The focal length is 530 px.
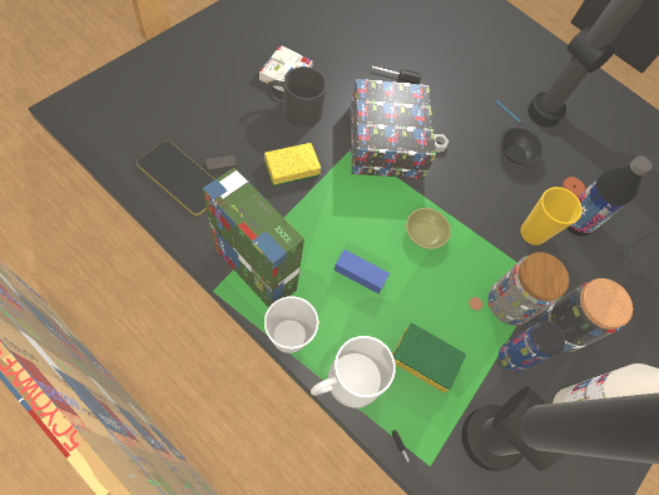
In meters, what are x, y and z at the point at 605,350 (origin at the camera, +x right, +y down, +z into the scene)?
(0.493, 0.183, 0.927)

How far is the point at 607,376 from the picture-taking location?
2.460 feet

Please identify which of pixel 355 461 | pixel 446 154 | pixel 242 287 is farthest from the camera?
pixel 355 461

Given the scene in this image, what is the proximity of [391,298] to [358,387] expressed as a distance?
6.56 inches

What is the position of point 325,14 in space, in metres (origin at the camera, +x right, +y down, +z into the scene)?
(-0.010, -0.531, 1.200)

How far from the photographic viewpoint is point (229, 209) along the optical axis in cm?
73.5

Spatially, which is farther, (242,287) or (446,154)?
(446,154)

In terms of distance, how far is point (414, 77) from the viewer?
3.678ft

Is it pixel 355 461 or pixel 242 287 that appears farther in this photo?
pixel 355 461

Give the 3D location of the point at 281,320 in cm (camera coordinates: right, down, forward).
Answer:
(-8.0, 12.0, 87.6)

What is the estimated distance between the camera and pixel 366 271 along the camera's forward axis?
2.987ft

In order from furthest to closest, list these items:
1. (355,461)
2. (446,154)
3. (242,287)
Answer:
(355,461)
(446,154)
(242,287)

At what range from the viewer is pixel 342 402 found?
2.727 ft

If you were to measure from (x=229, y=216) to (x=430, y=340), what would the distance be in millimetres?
386

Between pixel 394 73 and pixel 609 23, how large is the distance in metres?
0.418

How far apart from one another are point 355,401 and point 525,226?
47.2 centimetres

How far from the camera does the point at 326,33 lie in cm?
117.5

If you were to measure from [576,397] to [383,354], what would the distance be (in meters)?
0.308

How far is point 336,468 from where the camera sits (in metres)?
1.417

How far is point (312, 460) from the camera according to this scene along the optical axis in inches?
55.86

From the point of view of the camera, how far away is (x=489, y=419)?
82.0 cm

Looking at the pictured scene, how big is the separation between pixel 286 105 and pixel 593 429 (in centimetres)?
77.9
